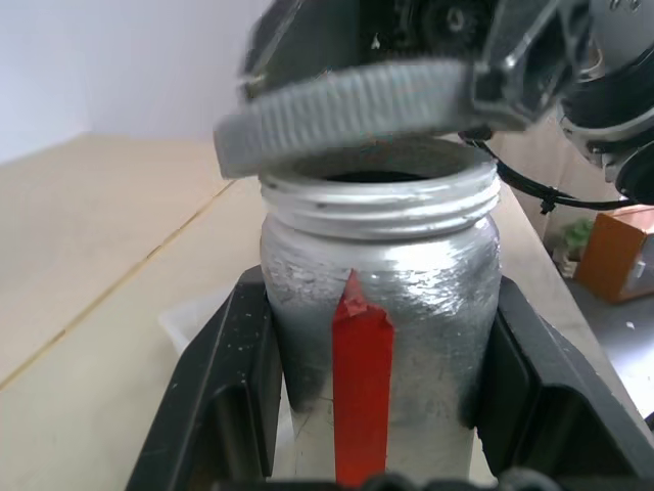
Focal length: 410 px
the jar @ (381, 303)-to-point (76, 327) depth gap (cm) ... 23.4
